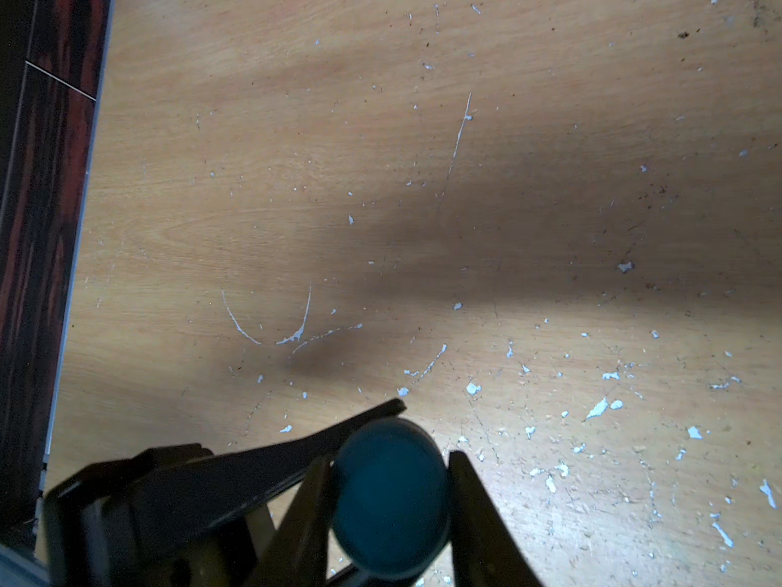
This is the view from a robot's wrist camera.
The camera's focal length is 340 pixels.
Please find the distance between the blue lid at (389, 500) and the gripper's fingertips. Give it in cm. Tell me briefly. Something like 1.2 centimeters.
